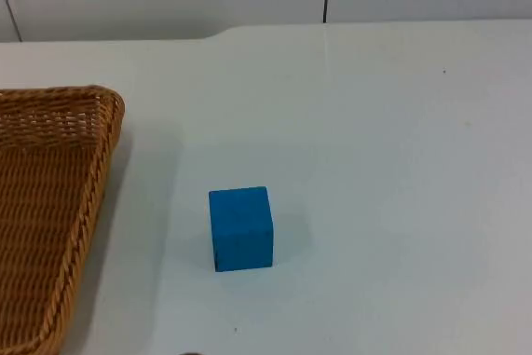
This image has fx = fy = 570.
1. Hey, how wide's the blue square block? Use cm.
4.8 cm.
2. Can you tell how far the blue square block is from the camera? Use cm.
45.8 cm.
